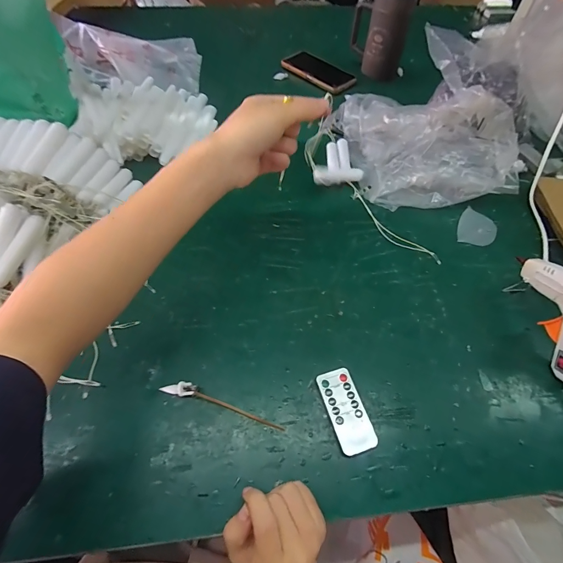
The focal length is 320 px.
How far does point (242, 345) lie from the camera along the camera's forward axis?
38.4cm

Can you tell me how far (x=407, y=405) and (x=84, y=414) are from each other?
0.347 metres

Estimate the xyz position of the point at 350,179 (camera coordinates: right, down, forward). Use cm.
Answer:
(11.6, -17.1, 54.3)

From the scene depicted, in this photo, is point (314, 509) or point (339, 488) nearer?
point (314, 509)

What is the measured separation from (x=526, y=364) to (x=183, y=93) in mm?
733

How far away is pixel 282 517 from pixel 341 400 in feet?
0.406

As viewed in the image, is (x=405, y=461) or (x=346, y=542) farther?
(x=346, y=542)

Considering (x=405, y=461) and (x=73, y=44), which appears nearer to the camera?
(x=405, y=461)

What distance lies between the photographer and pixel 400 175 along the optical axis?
521 mm

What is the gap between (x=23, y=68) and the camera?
47.9 centimetres

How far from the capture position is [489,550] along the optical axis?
490 mm

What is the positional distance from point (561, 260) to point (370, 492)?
16.68 inches

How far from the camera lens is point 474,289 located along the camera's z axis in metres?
0.439

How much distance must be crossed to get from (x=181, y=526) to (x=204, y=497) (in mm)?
28

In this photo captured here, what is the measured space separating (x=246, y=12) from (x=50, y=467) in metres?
1.114

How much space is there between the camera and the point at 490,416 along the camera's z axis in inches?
13.79

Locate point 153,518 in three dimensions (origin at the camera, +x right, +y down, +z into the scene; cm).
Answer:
(-11.5, 21.4, 29.3)

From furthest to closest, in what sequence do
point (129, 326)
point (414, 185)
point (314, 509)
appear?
point (414, 185) → point (129, 326) → point (314, 509)

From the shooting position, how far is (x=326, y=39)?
0.826 meters

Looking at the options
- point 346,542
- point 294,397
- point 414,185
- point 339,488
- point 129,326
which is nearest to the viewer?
point 339,488

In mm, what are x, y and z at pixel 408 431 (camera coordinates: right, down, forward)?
(134, 158, 341)

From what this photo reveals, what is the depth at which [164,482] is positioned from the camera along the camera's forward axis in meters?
0.310

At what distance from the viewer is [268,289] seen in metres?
0.431
